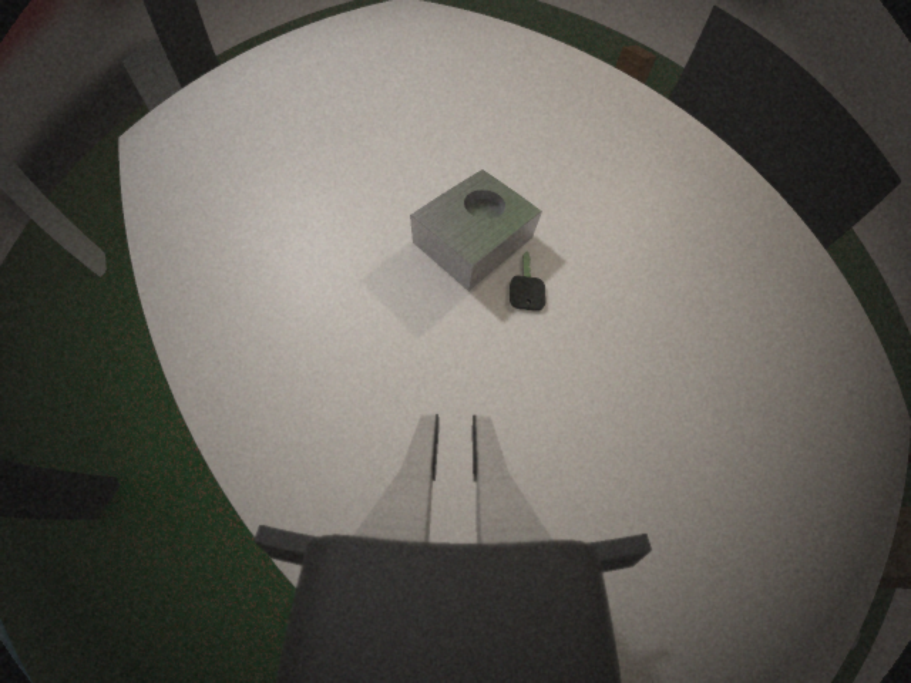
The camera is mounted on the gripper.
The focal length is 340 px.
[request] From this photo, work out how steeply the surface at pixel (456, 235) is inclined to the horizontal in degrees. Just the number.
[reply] 0
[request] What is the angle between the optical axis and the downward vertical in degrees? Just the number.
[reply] 21
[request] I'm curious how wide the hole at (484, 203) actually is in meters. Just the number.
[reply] 0.031
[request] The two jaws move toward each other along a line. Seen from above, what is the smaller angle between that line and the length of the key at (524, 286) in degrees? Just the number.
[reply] 86
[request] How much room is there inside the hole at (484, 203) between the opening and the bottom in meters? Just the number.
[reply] 0.011
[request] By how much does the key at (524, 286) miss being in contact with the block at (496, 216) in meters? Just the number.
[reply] 0.006
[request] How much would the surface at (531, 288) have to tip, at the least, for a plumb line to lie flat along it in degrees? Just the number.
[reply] 90
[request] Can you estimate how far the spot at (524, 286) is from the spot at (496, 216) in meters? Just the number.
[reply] 0.058
